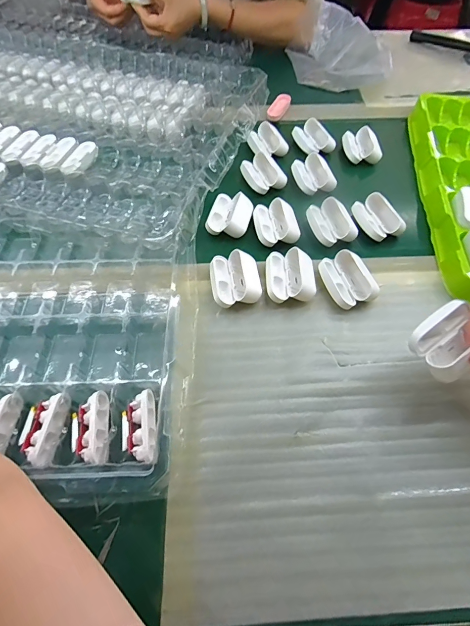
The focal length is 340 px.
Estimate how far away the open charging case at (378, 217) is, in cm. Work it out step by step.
Edges: (367, 196), (399, 236)
Physical size ≈ 6.6 cm
Size in pixels = sqrt((399 - 367)^2 + (236 - 196)^2) = 51 px
Depth = focal length * physical size / size in pixels = 340 * 6.6 / 51 = 44.0 cm
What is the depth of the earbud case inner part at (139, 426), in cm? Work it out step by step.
Edges: (144, 389), (143, 464)
Physical size ≈ 6.6 cm
Size in pixels = sqrt((144 - 143)^2 + (464 - 389)^2) = 75 px
Depth = focal length * physical size / size in pixels = 340 * 6.6 / 75 = 29.9 cm
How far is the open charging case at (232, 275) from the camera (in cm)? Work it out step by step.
Edges: (234, 249), (234, 304)
Physical size ≈ 6.2 cm
Size in pixels = 304 - 249 = 55 px
Depth = focal length * physical size / size in pixels = 340 * 6.2 / 55 = 38.3 cm
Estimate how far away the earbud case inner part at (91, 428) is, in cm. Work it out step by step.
Edges: (98, 390), (92, 465)
Physical size ≈ 6.6 cm
Size in pixels = sqrt((98 - 92)^2 + (465 - 390)^2) = 75 px
Depth = focal length * physical size / size in pixels = 340 * 6.6 / 75 = 29.9 cm
